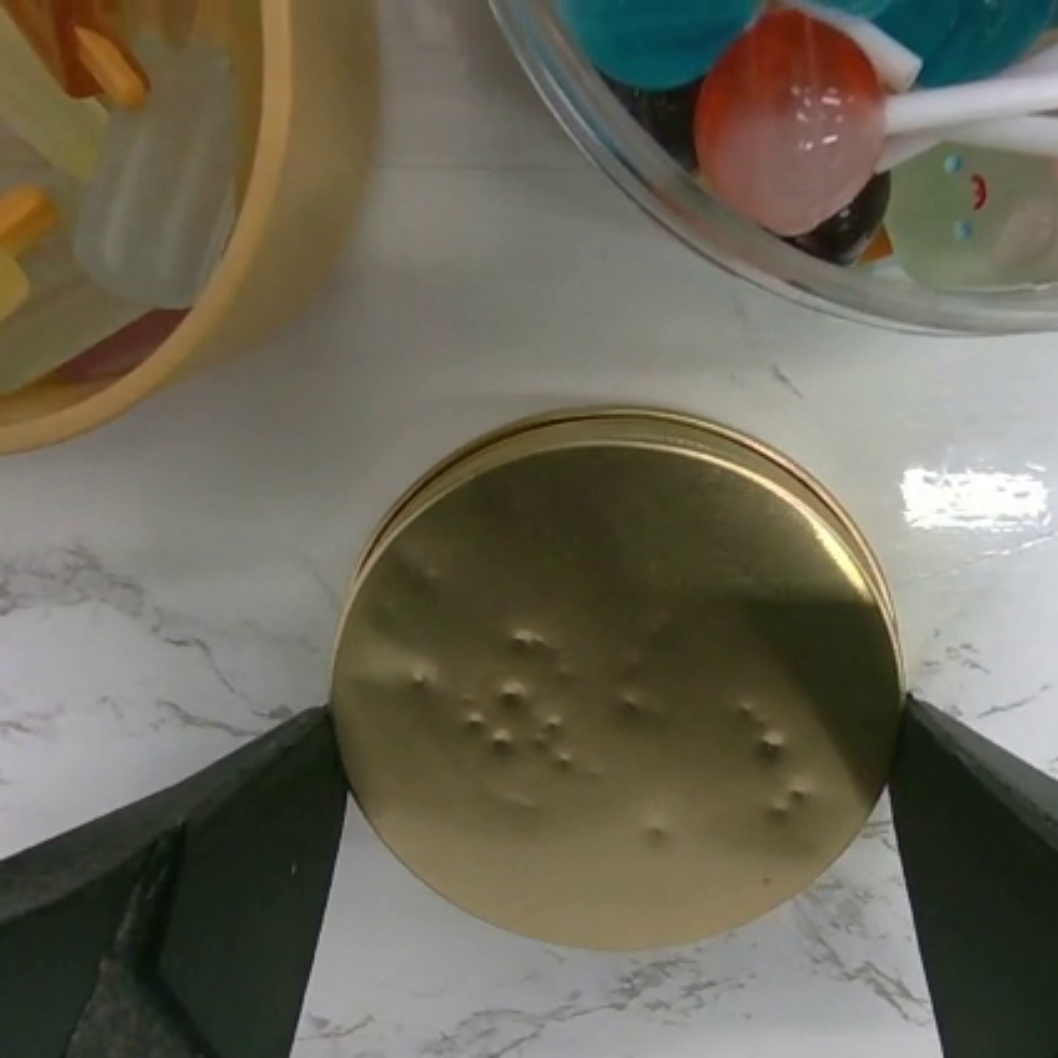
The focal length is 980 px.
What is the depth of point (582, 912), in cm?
14.6
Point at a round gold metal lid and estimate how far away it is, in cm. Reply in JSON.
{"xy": [617, 684], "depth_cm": 13.3}
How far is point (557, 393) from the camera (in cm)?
13.4
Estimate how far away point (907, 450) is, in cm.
13.7
